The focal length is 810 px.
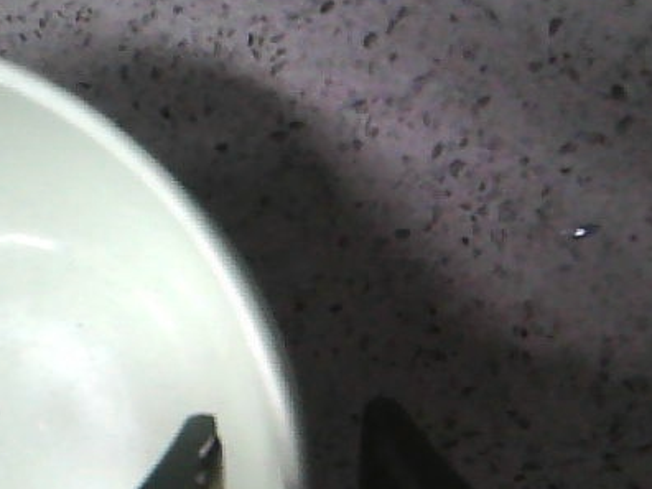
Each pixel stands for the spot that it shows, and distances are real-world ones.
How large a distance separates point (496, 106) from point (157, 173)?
0.227ft

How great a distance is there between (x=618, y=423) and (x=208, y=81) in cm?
9.9

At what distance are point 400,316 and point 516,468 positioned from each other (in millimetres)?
34

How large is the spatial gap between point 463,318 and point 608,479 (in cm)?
3.8

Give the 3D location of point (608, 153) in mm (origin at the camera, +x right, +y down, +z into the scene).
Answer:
(50, -16, 147)

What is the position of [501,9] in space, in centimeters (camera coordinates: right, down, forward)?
(3.2, -4.3, 15.0)

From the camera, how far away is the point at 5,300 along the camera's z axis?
0.507 ft

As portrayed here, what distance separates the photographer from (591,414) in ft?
0.484

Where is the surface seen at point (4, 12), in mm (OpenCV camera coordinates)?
(-67, -48, 166)

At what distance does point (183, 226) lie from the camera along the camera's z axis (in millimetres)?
112

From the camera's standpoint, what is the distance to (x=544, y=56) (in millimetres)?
149

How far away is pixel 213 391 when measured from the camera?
142 millimetres

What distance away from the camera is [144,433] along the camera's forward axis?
0.152 meters

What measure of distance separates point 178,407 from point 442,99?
75mm

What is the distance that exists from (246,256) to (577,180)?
0.063 meters

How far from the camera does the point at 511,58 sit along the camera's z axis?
150 mm

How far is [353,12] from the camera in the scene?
0.506ft

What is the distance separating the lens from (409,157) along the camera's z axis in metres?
0.153
